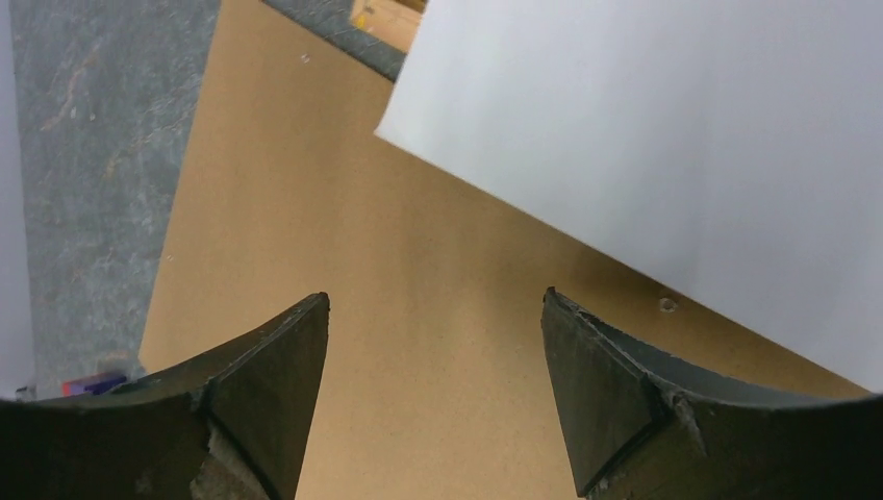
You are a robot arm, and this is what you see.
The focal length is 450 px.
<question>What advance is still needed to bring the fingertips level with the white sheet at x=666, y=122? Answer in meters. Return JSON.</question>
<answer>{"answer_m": 0.027}</answer>
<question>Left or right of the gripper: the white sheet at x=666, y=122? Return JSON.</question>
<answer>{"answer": "right"}</answer>
